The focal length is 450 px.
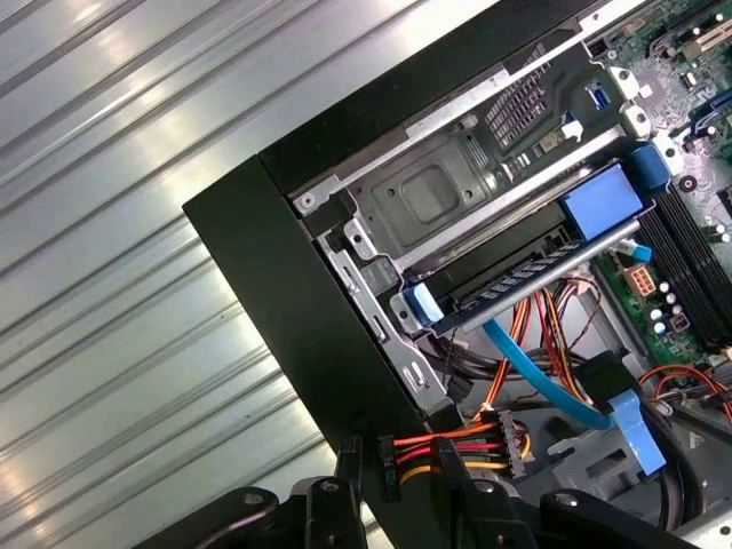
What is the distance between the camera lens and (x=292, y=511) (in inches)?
4.00

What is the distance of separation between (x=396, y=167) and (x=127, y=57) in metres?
0.22

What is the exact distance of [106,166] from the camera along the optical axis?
350 mm

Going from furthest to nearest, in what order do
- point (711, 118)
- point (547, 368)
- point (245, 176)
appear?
1. point (711, 118)
2. point (547, 368)
3. point (245, 176)

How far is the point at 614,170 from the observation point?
0.18 m

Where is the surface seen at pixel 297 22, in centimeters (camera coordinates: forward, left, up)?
(34.0, 5.2, 19.6)

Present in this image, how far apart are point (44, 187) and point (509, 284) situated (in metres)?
0.36

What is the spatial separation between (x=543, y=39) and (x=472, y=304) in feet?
0.35

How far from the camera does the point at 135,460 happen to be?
0.36 m

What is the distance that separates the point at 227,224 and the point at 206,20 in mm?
255

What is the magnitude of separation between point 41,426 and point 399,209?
0.33 metres

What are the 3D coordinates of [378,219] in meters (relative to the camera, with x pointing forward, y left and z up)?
(0.339, -0.009, 0.046)

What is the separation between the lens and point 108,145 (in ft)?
1.14

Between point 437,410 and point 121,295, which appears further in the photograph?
point 121,295

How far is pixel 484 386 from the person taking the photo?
1.034 ft

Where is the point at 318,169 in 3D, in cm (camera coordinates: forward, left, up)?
(16.9, 1.8, 4.1)

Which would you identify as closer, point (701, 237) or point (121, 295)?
point (701, 237)

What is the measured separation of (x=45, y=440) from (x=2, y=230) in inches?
6.74

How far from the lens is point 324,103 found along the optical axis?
342 mm

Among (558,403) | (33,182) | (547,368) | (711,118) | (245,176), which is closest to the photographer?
(245,176)

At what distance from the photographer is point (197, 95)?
13.56 inches

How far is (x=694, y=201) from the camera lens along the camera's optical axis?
0.32 metres

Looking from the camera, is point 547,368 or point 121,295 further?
point 121,295
